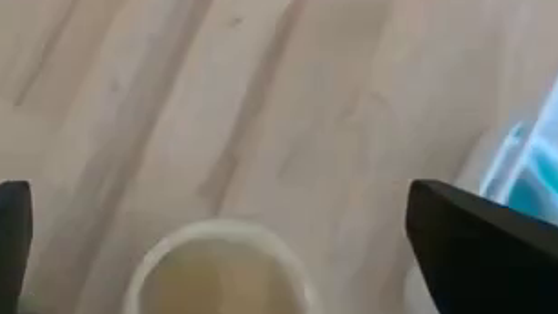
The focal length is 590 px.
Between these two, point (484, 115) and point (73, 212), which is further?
point (484, 115)

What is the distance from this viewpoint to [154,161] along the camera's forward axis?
30.1 centimetres

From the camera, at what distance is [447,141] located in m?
0.333

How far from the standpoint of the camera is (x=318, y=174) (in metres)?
0.316

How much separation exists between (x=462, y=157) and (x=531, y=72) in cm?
6.6

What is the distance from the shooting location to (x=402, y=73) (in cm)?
33.8

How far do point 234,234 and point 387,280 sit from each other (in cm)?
13.7

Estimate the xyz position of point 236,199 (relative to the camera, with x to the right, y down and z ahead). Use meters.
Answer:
(-0.023, 0.022, 0.305)

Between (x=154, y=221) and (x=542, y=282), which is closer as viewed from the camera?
(x=542, y=282)

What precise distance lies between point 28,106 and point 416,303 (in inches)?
8.59

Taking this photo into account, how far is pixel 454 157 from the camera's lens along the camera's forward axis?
33.1cm

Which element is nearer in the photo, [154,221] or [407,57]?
[154,221]

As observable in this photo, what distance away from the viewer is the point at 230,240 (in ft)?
0.634

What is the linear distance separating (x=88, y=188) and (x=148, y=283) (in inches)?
4.87

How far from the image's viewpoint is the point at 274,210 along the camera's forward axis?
12.10 inches

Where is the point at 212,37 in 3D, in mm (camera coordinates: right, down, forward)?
(-37, -66, 323)

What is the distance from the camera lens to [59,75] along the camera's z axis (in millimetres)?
302

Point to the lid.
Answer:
(217, 307)
